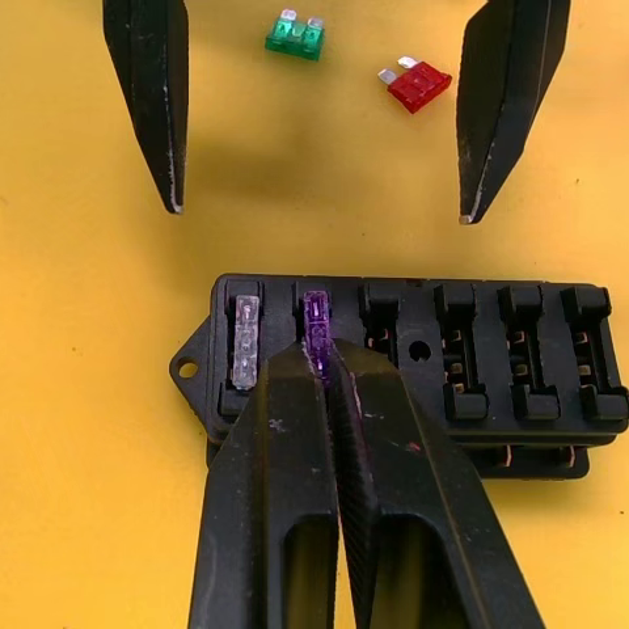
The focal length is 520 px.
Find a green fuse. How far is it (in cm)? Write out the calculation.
Position in the image: (294, 38)
Edge pixels: (273, 27), (322, 40)
Size in pixels = √((322 − 273)² + (40 − 27)²) = 51 px
Real size ≈ 1.7 cm
Distance = focal length × real size / size in pixels = 520 × 1.7 / 51 = 17.3 cm
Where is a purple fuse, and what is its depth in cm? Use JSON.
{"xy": [317, 313], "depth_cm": 10.9}
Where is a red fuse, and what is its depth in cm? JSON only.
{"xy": [422, 81], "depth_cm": 16.5}
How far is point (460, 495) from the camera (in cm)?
6.2
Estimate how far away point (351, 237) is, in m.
0.15
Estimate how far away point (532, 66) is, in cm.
10.7
